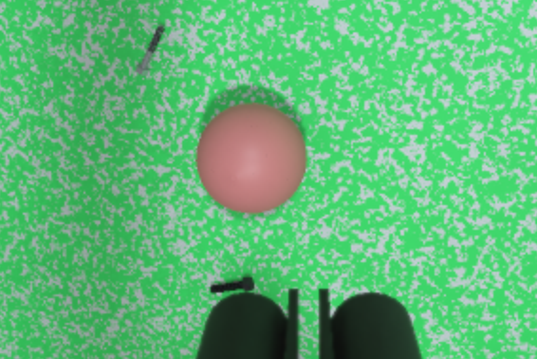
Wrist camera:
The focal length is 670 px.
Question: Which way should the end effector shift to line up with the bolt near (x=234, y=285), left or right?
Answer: left

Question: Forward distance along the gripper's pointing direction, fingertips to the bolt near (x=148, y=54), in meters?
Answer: around 0.340 meters

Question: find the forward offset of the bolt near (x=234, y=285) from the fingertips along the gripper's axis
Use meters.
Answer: around 0.338 meters

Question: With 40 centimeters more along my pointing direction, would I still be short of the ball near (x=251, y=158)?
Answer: no

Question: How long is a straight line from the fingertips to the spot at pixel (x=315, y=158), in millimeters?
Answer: around 334 millimeters

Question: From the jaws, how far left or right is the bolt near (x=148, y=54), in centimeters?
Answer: left by 10.2 centimeters

